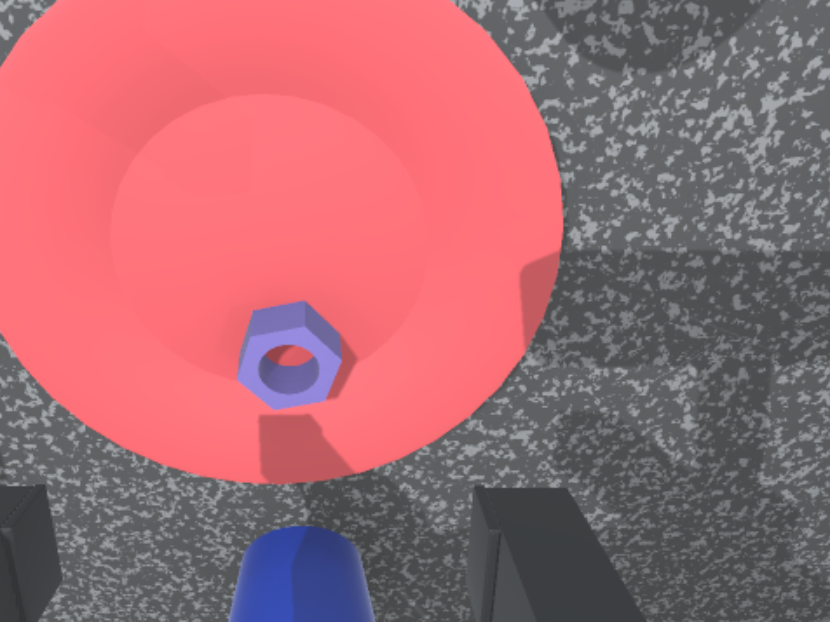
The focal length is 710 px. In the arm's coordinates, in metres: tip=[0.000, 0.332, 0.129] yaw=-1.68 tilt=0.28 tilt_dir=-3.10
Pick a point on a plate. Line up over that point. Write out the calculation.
Plate: pixel (258, 199)
Going straight down, the gripper lands at: (278, 219)
Error right in the image ≈ -0.006 m
Error up in the image ≈ 0.007 m
Image right, in the arm's axes = (cos(yaw), sin(yaw)) = (cos(-1.68), sin(-1.68)) = (-0.109, -0.994)
Image up, in the arm's axes = (-sin(yaw), cos(yaw)) = (0.994, -0.109)
Move = error right × image right + error up × image up = -0.006 × (-0.109, -0.994) + 0.007 × (0.994, -0.109) = (0.008, 0.005) m
Goal = tip + move = (0.000, 0.332) + (0.008, 0.005) = (0.008, 0.337) m
Length of the move = √(0.008² + 0.005²) = 0.009 m
Lined up before moving (within 0.02 m)? 0.009 < 0.02, so yes
